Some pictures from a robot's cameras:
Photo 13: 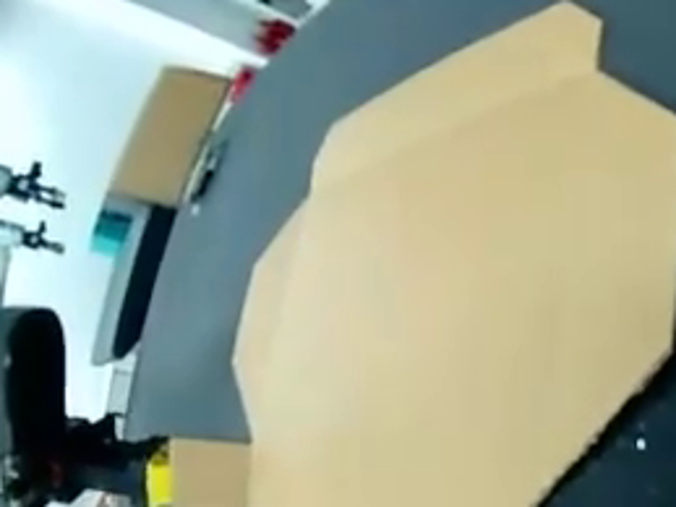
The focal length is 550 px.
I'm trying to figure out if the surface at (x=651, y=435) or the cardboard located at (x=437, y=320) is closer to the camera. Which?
surface at (x=651, y=435)

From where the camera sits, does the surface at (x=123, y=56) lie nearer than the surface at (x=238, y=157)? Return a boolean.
False

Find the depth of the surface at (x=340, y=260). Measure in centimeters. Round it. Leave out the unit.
25

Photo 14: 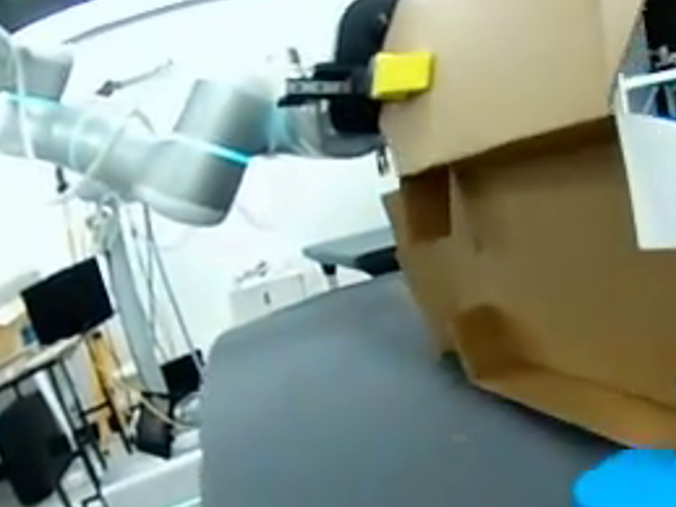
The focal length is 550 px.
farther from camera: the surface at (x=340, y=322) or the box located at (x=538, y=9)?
surface at (x=340, y=322)

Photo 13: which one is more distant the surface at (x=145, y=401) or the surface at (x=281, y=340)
surface at (x=145, y=401)

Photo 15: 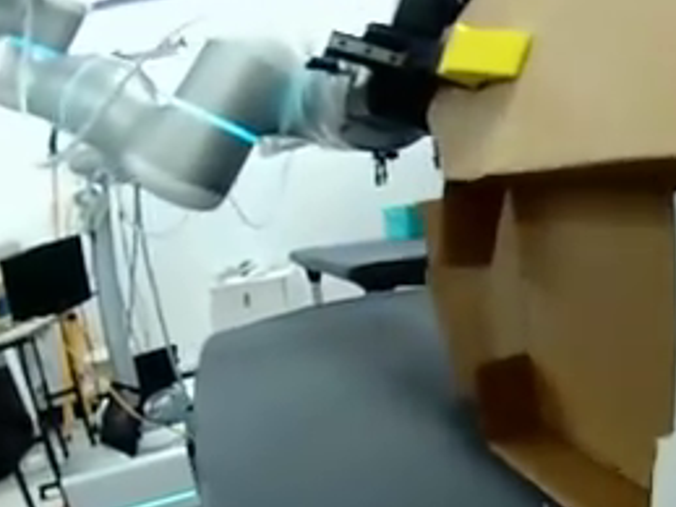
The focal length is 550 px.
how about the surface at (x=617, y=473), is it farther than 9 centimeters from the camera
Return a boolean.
True

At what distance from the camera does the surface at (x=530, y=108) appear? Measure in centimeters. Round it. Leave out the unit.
20

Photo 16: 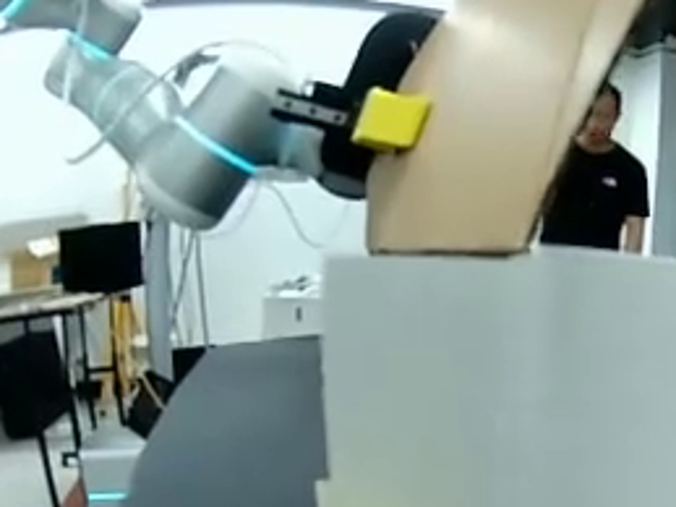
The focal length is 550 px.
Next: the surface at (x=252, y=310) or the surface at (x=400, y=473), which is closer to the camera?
surface at (x=400, y=473)

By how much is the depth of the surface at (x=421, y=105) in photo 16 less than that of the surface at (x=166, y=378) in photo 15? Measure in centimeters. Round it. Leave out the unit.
172

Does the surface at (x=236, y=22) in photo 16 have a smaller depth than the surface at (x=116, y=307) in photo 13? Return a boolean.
False

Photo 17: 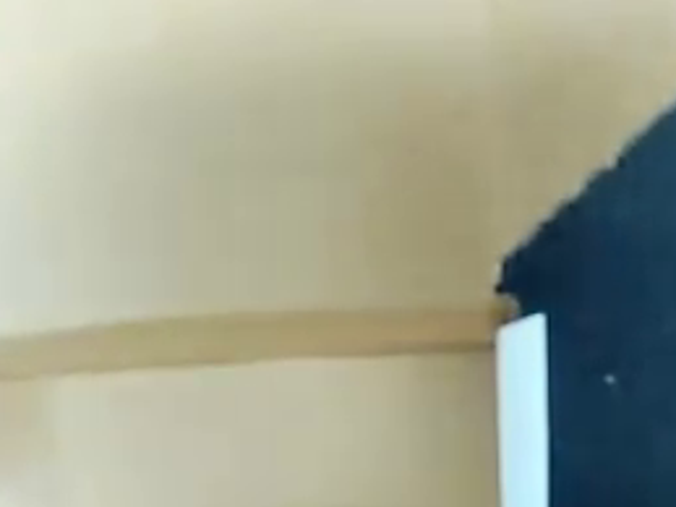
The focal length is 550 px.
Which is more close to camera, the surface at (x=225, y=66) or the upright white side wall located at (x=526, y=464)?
upright white side wall located at (x=526, y=464)

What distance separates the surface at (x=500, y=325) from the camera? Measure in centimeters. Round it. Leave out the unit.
10

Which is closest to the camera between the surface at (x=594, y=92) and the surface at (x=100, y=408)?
surface at (x=594, y=92)

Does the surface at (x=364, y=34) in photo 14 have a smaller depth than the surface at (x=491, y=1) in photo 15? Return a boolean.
False

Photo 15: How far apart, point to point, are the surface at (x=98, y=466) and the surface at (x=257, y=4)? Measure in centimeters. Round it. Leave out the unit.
263

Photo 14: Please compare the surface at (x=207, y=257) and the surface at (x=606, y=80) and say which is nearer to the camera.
surface at (x=606, y=80)

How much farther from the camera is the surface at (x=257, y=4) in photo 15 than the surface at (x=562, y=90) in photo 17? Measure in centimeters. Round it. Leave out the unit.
298

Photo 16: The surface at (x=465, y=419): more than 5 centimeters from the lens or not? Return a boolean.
True

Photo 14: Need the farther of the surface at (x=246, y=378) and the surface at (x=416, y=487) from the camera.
surface at (x=246, y=378)

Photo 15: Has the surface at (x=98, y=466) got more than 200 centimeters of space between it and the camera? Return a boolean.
False

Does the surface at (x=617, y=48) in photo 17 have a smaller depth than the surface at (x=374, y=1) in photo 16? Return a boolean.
True

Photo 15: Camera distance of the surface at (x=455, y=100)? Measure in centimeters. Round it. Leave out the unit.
27

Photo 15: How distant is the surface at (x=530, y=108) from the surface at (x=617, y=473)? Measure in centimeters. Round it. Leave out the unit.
17

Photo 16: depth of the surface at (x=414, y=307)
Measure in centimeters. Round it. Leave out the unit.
10

